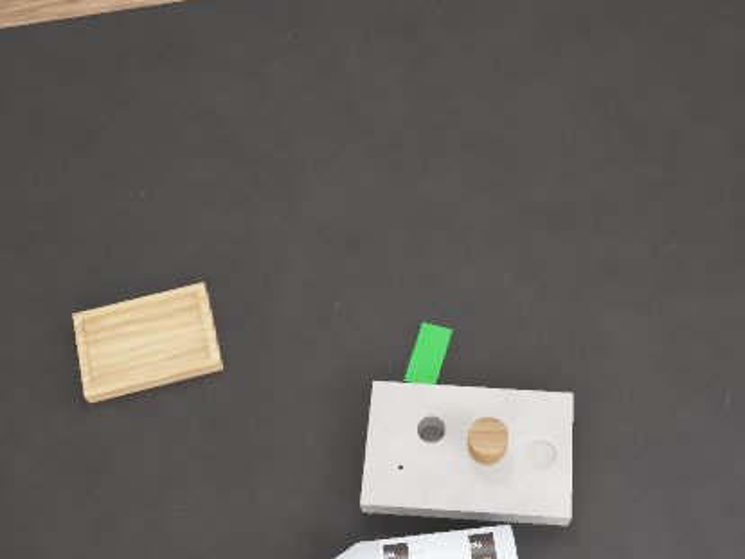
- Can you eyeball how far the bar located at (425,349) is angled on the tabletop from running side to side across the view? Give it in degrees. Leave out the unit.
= 72
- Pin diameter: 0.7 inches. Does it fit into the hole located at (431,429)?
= yep
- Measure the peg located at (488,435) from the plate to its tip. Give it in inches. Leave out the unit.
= 1.2
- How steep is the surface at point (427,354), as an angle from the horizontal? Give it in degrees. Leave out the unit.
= 0
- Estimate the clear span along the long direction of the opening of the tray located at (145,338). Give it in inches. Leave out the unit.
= 4.7
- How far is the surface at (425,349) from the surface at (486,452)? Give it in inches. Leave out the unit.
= 6.0
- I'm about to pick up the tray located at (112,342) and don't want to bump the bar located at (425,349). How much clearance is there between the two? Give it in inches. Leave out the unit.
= 7.2
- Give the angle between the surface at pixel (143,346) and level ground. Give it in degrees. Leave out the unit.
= 0
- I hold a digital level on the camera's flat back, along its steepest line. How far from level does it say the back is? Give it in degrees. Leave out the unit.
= 29
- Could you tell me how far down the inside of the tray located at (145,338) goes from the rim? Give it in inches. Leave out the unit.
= 0.3
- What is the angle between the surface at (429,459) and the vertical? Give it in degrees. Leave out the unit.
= 90
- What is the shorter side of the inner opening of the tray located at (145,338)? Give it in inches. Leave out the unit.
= 3.1
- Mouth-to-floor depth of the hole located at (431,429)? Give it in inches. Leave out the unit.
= 1.1
